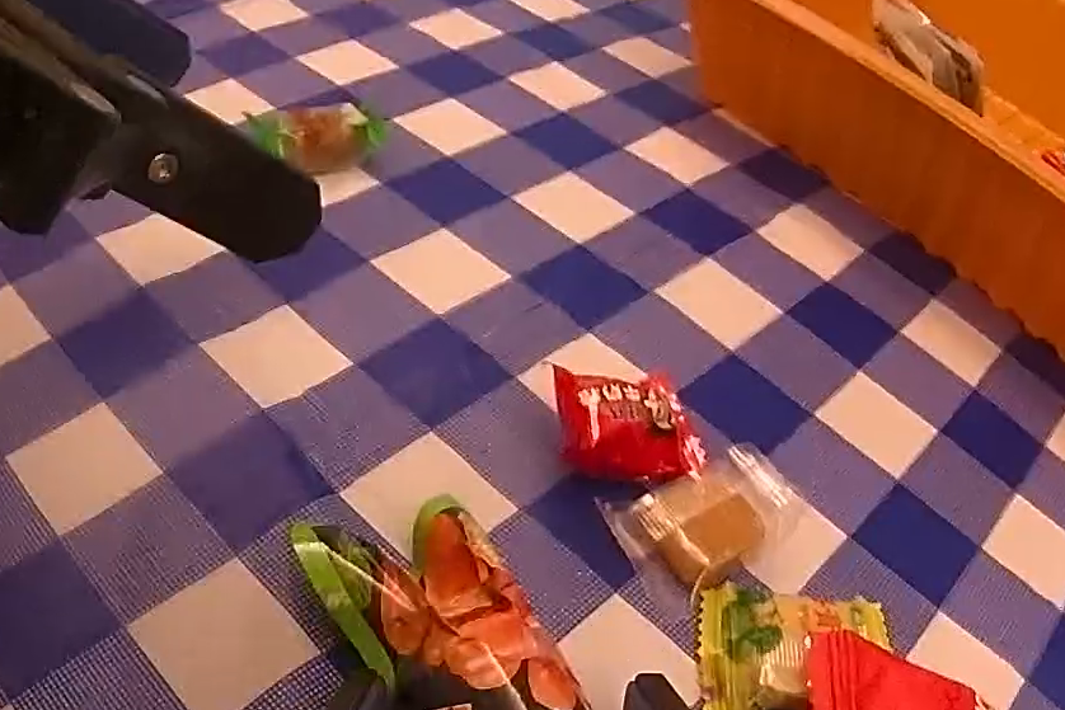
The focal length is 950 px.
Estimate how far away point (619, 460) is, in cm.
20.7
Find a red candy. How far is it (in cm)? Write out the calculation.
Pixel: (620, 429)
Edges: (623, 480), (631, 382)
Size in pixels = √((631 − 623)² + (480 − 382)²) = 98 px
Physical size ≈ 2.2 cm
Depth = focal length × physical size / size in pixels = 950 × 2.2 / 98 = 21.3 cm
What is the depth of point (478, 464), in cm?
21.7
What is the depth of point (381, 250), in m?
0.261
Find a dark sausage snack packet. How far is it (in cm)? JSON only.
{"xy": [486, 687], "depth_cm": 13.8}
